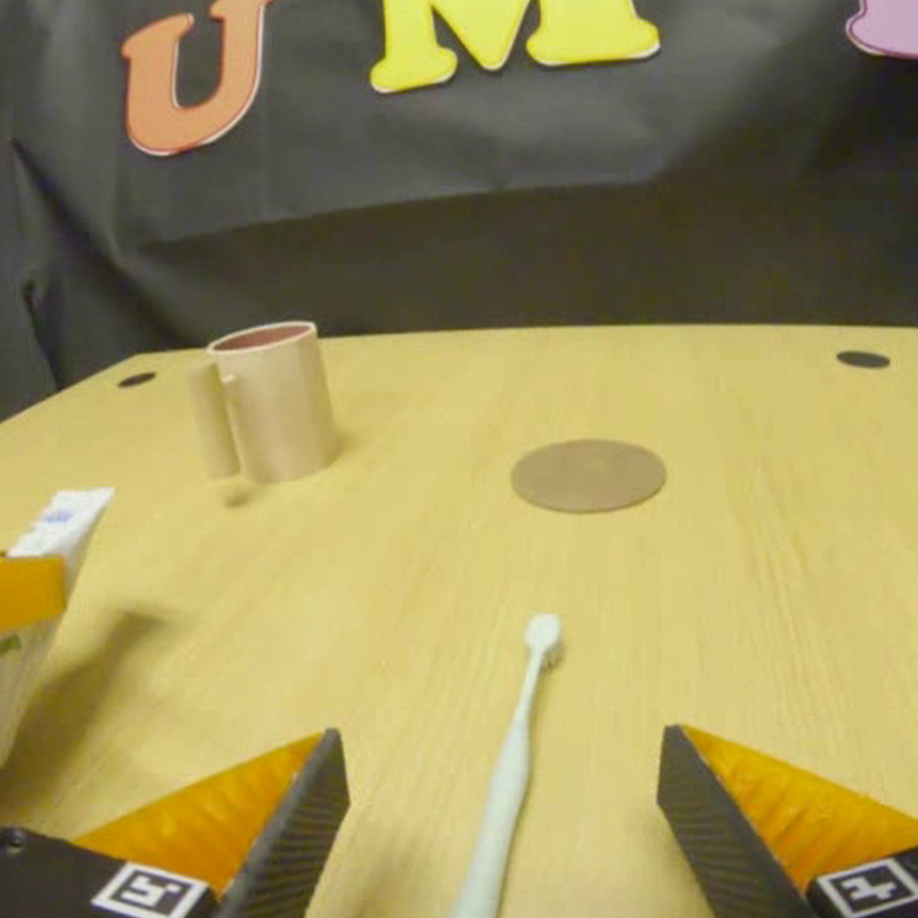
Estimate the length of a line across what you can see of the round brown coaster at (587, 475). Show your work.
Real size ≈ 9.7 cm
Edge pixels: (511, 475), (664, 475)
Apparent size = 664 - 511 = 153 px
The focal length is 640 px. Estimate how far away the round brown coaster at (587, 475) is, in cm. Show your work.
Distance from the camera = focal length * real size / apparent size = 640 * 9.7 / 153 = 40.6 cm
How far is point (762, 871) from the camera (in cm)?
7.6
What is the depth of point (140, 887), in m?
0.06
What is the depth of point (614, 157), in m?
0.65
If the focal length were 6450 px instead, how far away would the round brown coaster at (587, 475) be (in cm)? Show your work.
Distance from the camera = focal length * real size / apparent size = 6450 * 9.7 / 153 = 408.9 cm
